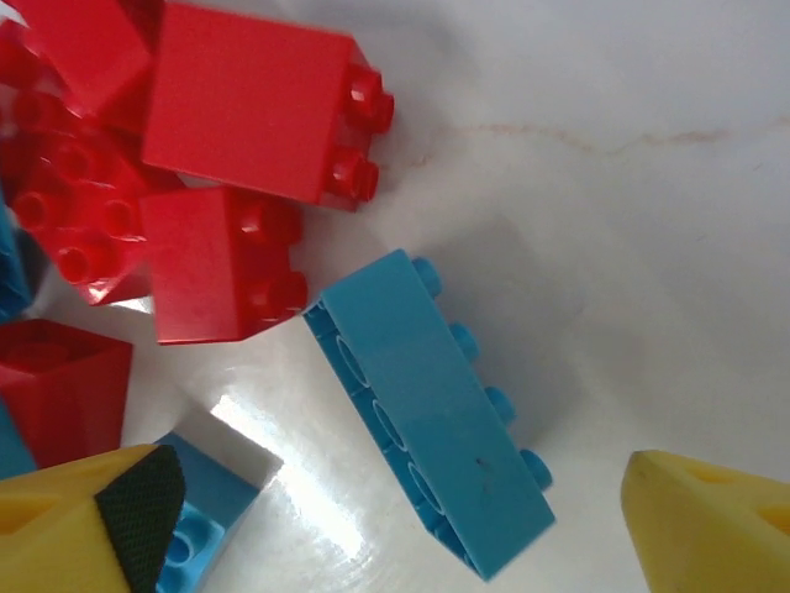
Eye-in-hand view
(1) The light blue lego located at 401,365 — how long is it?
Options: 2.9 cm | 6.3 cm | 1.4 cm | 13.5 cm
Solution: 6.3 cm
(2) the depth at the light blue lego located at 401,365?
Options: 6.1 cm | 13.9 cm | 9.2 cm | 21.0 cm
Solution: 9.2 cm
